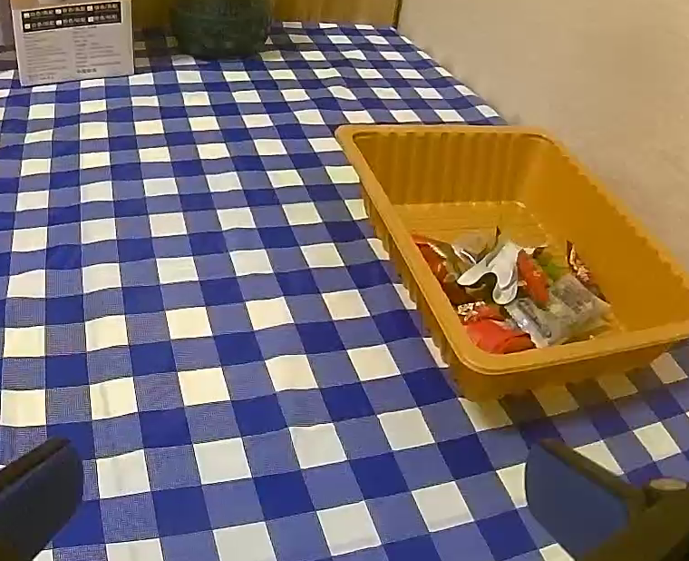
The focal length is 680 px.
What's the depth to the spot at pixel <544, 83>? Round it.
~70 cm
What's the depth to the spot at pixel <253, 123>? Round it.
~67 cm
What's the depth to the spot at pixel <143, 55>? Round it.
~77 cm
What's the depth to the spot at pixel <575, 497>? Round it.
~12 cm
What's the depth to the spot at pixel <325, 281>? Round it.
~49 cm
